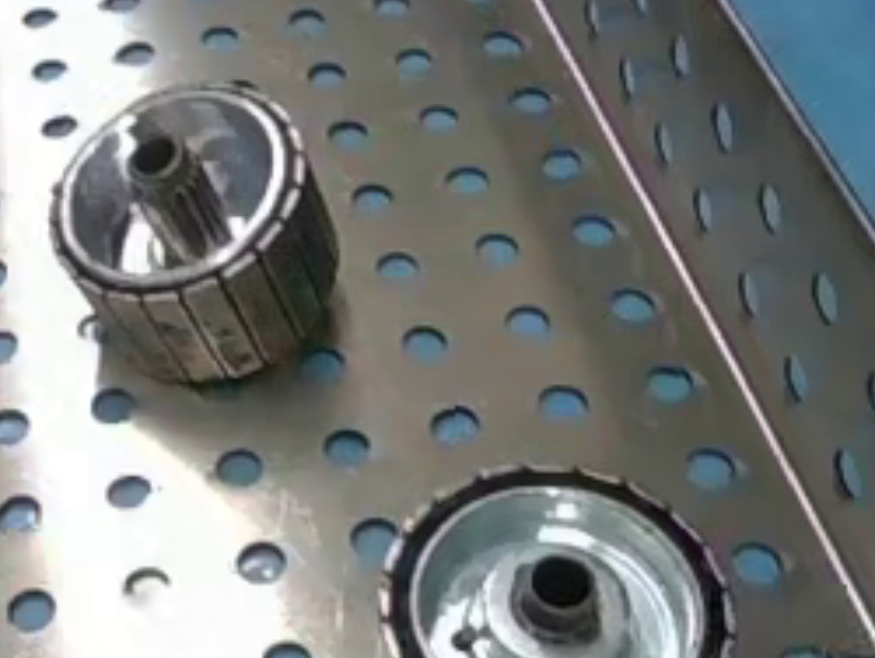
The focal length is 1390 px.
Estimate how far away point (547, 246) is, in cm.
20.6
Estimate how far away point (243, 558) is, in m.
0.183
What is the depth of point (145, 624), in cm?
17.7
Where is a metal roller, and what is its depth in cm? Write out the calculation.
Position in the image: (554, 614)
Edges: (386, 654), (729, 654)
Apparent span = 729 - 386 = 343 px
Physical span ≈ 3.5 cm
Distance from the camera = focal length * physical span / apparent span = 1390 * 3.5 / 343 = 14.2 cm
